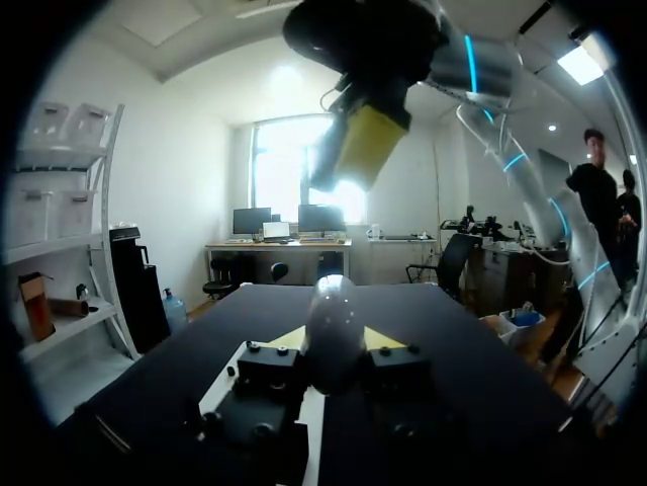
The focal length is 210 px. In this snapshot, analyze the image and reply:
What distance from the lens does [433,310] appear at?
1.560ft

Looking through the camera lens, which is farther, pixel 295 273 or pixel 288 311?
pixel 295 273

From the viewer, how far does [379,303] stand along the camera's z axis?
0.55m

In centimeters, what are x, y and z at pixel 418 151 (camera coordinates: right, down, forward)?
(126.6, -143.1, 276.2)

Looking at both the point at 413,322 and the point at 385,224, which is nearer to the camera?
the point at 413,322

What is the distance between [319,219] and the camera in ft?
8.34

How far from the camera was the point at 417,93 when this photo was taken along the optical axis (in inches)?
79.90

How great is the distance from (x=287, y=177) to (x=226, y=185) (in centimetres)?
91.9

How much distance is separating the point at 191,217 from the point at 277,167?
4.836ft

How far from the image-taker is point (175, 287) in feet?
5.74

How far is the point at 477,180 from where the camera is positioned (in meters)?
2.43

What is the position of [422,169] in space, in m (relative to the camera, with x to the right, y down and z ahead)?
(1.312, -1.148, 2.796)

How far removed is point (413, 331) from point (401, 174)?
9.330 ft

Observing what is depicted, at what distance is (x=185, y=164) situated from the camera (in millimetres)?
1843

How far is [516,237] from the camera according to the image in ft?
6.58

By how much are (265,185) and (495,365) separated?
128.21 inches

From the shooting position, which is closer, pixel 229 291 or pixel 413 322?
pixel 413 322
